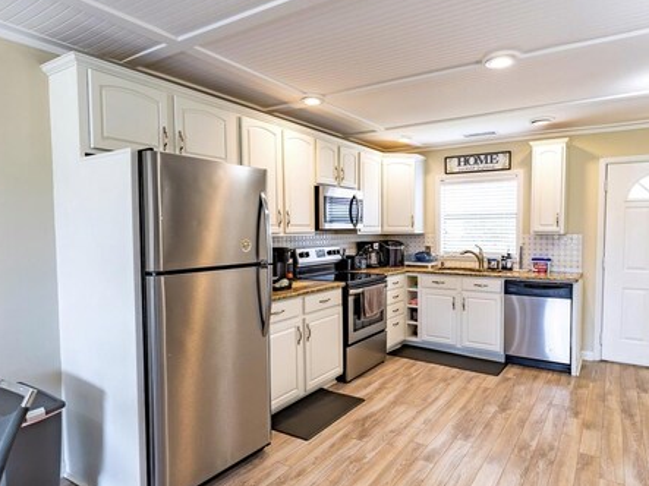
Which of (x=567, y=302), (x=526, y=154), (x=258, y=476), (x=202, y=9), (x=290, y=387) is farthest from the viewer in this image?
(x=526, y=154)

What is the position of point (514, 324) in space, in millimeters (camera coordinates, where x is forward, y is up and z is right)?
(3925, -799, 1880)

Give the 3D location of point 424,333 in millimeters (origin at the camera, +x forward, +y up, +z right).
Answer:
(4496, -996, 1114)

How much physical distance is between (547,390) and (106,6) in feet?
12.9

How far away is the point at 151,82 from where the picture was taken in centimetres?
250

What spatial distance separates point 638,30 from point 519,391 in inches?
106

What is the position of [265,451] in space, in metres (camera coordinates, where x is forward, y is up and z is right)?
(2.63, -1.31, -0.36)

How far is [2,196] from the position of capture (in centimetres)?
221

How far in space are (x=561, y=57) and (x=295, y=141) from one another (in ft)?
6.73

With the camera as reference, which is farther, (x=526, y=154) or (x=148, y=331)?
(x=526, y=154)

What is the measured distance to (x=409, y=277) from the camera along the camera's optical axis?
15.4ft

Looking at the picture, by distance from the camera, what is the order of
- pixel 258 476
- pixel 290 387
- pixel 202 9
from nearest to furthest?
pixel 202 9 < pixel 258 476 < pixel 290 387

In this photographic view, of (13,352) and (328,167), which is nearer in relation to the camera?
(13,352)

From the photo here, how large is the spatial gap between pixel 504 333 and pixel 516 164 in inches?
72.6

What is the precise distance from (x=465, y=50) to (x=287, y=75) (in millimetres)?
1137

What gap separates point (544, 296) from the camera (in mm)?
3765

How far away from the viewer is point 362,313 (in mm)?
3757

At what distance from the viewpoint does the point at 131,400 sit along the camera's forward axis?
2.04m

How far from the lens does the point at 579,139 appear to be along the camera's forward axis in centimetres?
405

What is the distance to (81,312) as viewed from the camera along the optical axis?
228 cm

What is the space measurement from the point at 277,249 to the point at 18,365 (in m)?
1.80

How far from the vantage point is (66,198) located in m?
2.31
